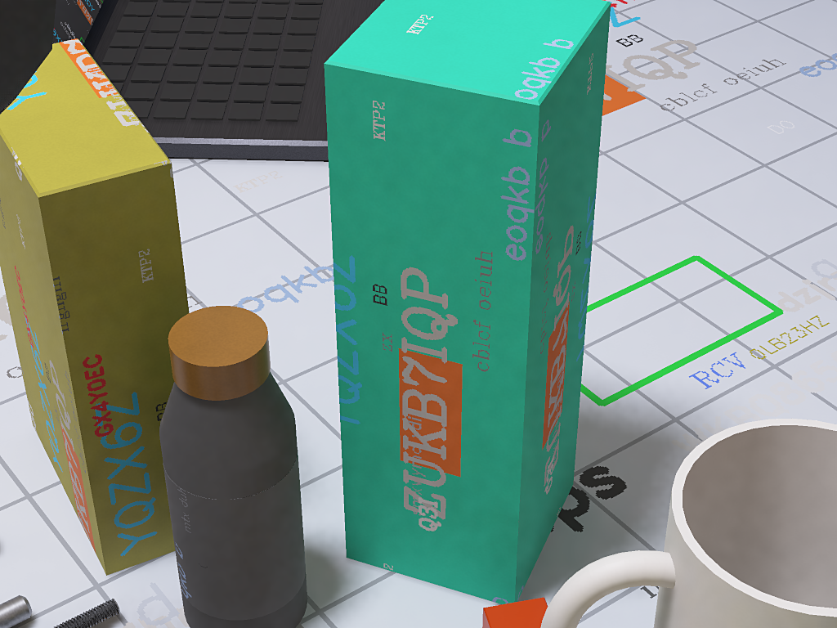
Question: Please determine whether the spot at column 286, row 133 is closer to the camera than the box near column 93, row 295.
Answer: Nope.

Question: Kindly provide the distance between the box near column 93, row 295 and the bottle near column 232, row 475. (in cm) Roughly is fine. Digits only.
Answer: 7

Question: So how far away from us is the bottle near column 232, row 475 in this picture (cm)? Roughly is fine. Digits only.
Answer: 47

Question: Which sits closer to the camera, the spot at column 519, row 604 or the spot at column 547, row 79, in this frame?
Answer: spot at column 547, row 79

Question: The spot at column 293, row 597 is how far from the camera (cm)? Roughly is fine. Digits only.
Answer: 52

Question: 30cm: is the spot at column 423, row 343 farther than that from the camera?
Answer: Yep.

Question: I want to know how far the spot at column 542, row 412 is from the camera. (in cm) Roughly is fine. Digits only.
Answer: 50

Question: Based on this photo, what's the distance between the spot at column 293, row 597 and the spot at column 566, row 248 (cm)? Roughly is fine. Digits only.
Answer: 15

